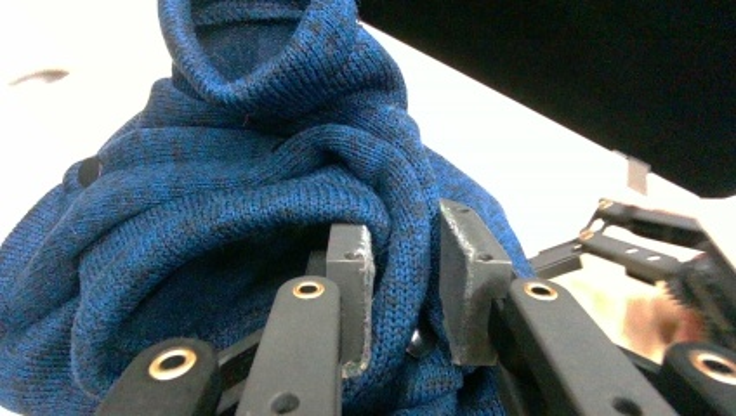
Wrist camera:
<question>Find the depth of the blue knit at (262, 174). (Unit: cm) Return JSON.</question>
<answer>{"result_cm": 9.7}</answer>
